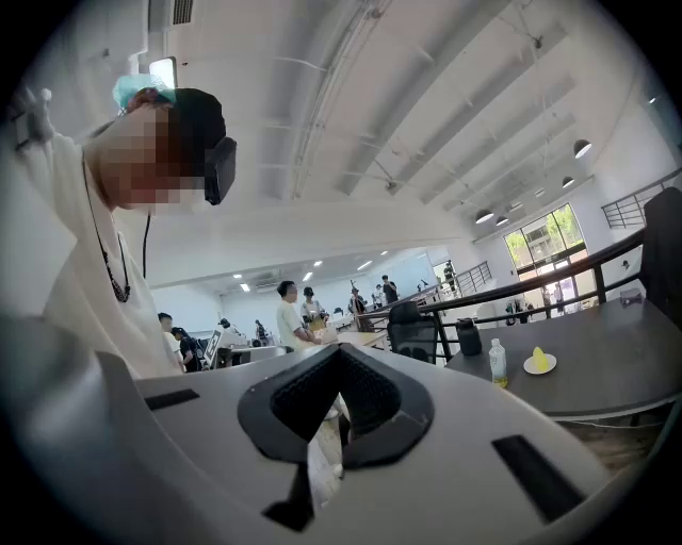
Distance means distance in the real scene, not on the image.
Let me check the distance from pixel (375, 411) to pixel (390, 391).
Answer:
19 millimeters.
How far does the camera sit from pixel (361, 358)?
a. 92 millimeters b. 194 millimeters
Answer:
a
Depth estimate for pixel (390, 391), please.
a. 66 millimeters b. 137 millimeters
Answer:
a
